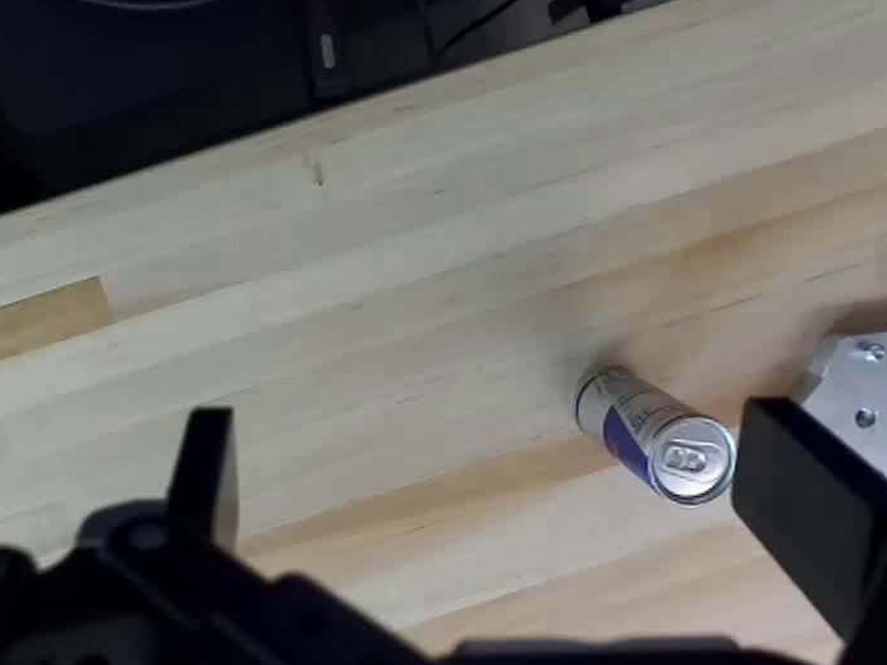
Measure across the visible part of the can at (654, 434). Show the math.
Physical size ≈ 5.1 cm
Edge pixels: (632, 472), (675, 398)
Size in the image = sqrt((675 - 632)^2 + (472 - 398)^2) = 86 px
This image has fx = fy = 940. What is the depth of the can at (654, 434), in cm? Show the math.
Depth = focal length * physical size / size in the image = 940 * 5.1 / 86 = 55.7 cm
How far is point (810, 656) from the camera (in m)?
0.709
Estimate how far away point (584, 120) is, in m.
0.622
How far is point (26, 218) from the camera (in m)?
0.615
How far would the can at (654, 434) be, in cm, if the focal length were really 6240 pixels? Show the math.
Depth = focal length * physical size / size in the image = 6240 * 5.1 / 86 = 370.0 cm
